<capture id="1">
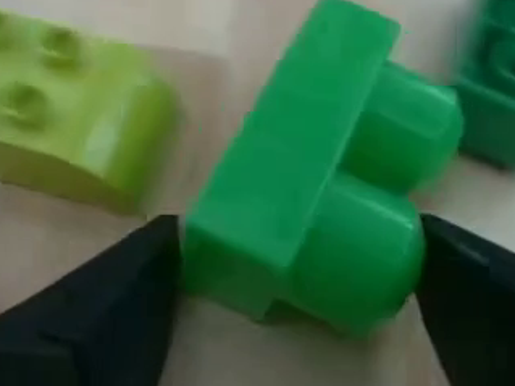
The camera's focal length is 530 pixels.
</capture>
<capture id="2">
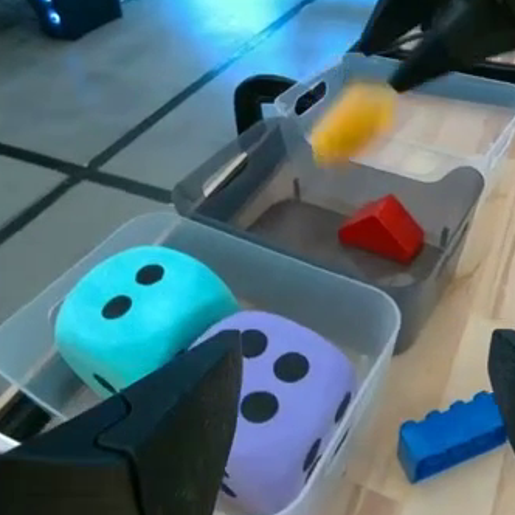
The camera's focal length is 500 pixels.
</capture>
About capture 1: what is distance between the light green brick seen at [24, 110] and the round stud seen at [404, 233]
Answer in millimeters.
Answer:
roughly 74mm
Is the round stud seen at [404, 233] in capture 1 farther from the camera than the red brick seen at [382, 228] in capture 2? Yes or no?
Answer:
no
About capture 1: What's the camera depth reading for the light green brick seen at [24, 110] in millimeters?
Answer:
roughly 101mm
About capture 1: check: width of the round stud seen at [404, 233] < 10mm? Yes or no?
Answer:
no
